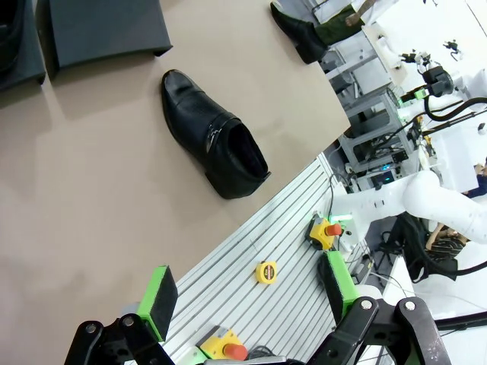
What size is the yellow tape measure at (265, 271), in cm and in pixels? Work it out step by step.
True size ≈ 5.8 cm
Opposite edges: (265, 261), (265, 284)
Size in the image = 284 - 261 = 23 px
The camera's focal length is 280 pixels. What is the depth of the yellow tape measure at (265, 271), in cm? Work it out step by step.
Depth = focal length * true size / size in the image = 280 * 5.8 / 23 = 70.6 cm
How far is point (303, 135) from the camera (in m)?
0.757
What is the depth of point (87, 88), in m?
0.388
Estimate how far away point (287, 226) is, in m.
0.822
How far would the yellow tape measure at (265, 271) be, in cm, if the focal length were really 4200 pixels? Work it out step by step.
Depth = focal length * true size / size in the image = 4200 * 5.8 / 23 = 1059.1 cm
